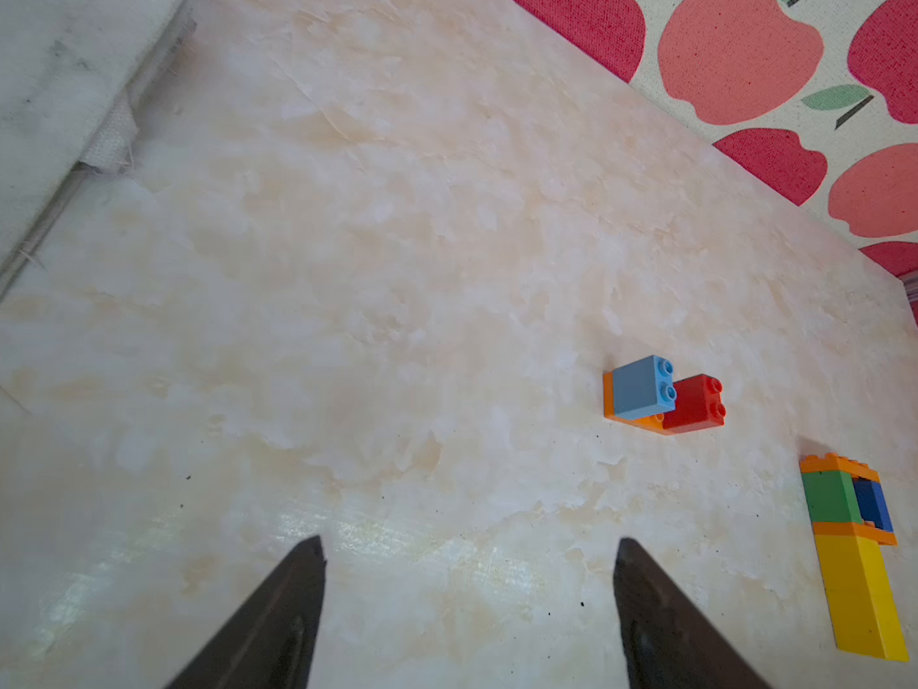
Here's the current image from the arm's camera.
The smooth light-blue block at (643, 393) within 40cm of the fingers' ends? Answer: Yes
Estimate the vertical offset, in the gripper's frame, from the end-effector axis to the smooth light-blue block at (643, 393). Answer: Down 8.4cm
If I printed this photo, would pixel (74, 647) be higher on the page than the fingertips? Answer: No
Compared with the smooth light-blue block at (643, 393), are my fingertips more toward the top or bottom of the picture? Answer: Bottom
